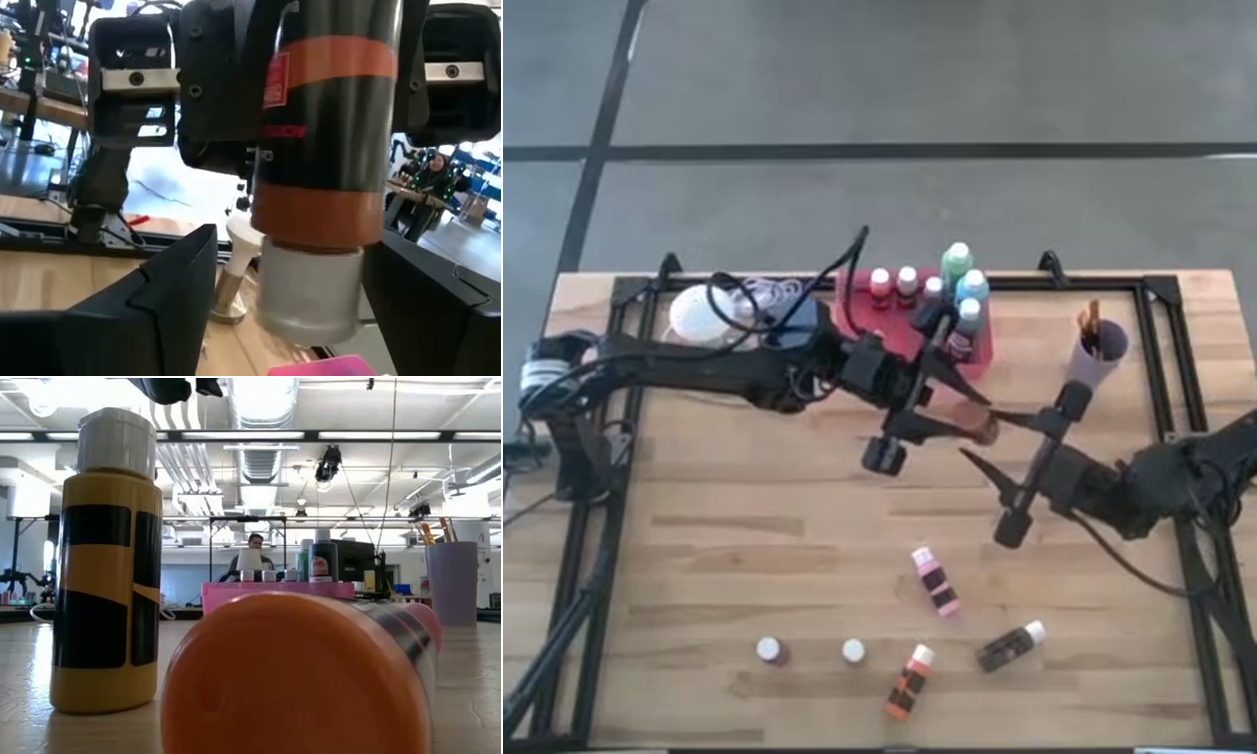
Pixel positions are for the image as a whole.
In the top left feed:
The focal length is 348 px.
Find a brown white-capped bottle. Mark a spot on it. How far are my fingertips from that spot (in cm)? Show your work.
Where the fingertips would meet: pixel (295, 239), depth ≈ 10.9 cm
Brown white-capped bottle: pixel (323, 153), depth ≈ 7.4 cm
Forward = object depth − fingertip depth = 7.4 − 10.9 = -3.5 cm
Right of the fingertips ≈ 0.2 cm
Down from the fingertips ≈ -2.4 cm
Total distance = √(forward² + right² + down²) = √((-3.5)² + 0.2² + (-2.4)²) = 4.2 cm
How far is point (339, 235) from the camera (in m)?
0.075
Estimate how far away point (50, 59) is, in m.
1.523
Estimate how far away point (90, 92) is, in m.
0.147
